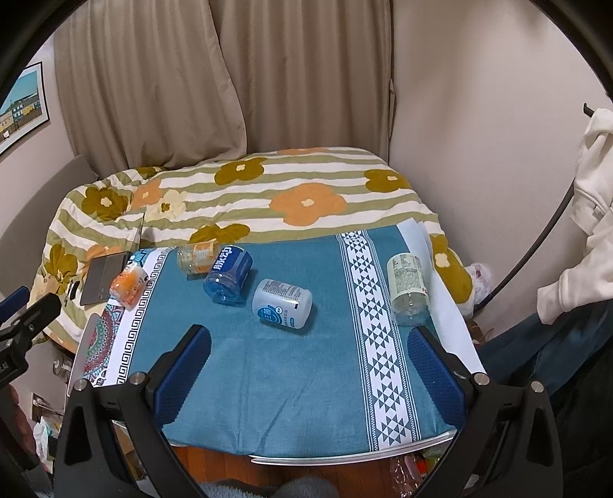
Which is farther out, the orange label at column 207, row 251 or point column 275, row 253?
point column 275, row 253
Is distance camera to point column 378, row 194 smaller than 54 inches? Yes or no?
Yes
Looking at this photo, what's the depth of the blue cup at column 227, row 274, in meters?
0.362
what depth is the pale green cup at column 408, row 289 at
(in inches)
13.0
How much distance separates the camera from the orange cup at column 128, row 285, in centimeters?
37.0
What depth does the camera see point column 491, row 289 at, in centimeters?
66.6
